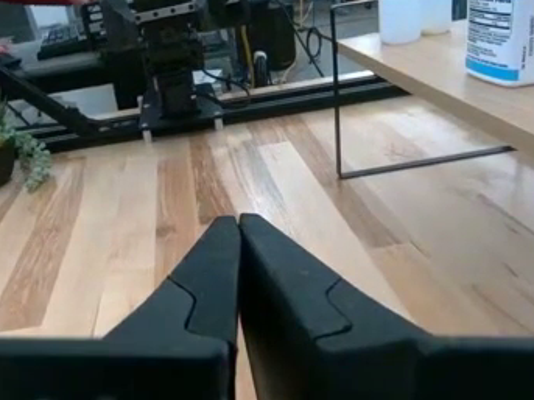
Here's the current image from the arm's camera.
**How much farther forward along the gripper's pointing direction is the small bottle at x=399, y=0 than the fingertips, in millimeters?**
347 millimeters

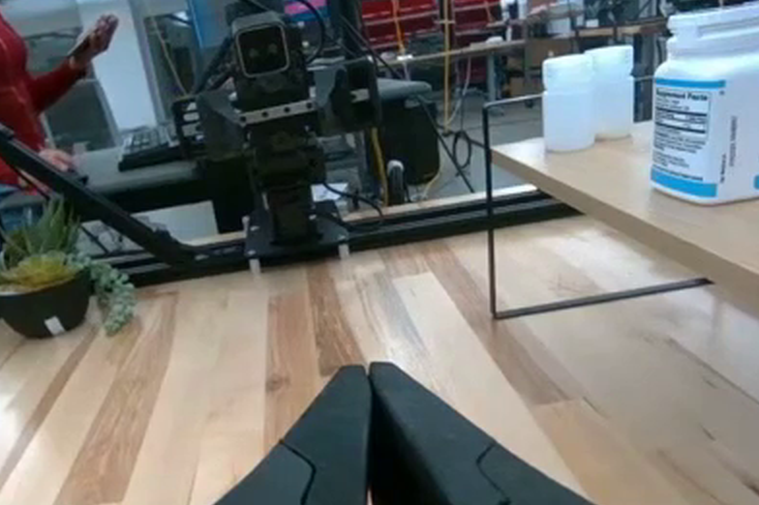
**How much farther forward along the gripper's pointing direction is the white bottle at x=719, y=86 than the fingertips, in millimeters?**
193 millimeters

